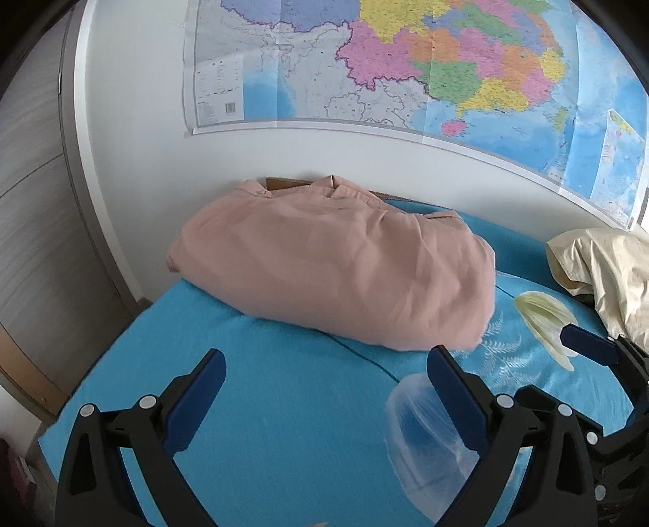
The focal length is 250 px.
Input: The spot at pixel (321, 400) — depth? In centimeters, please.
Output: 17.2 cm
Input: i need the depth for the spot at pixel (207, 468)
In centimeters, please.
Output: 11.6 cm
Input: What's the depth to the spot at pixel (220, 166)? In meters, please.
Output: 0.454 m
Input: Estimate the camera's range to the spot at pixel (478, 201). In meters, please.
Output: 0.329 m
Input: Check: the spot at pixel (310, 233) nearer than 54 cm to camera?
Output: yep
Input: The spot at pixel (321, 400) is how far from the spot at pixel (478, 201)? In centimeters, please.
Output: 36.0 cm
